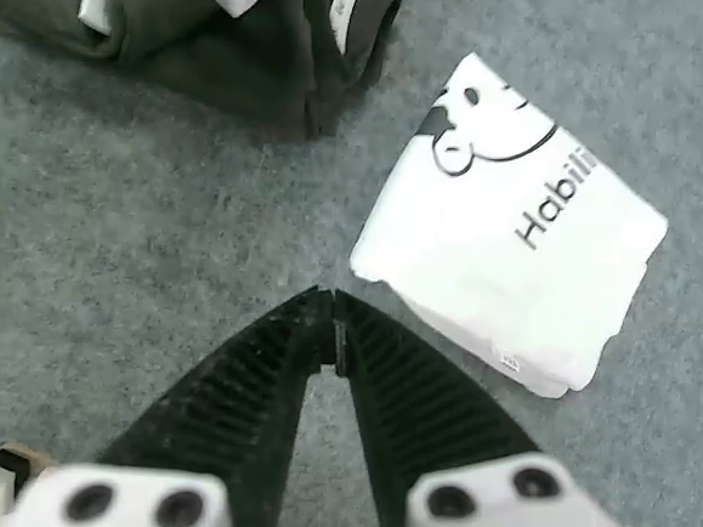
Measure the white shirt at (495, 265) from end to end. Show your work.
Actual size ~ 13.6 cm
Edges: (449, 338), (577, 140)
Size in the image = sqrt((577 - 449)**2 + (338 - 140)**2) = 236 px
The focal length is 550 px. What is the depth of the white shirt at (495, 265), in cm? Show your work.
Distance from the camera = focal length * actual size / size in the image = 550 * 13.6 / 236 = 31.7 cm
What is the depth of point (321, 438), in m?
0.295
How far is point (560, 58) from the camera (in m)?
0.337
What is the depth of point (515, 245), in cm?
30.7
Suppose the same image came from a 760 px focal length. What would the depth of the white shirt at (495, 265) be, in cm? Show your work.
Distance from the camera = focal length * actual size / size in the image = 760 * 13.6 / 236 = 43.8 cm
